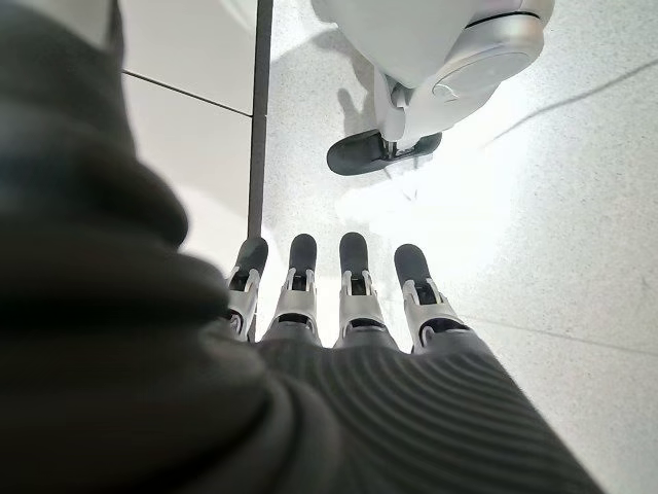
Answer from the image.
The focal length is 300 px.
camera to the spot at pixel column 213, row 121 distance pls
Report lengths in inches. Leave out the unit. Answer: 15.9
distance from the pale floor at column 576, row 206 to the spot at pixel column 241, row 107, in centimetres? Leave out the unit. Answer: 49.5
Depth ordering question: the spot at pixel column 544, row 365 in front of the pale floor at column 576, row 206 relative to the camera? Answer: No
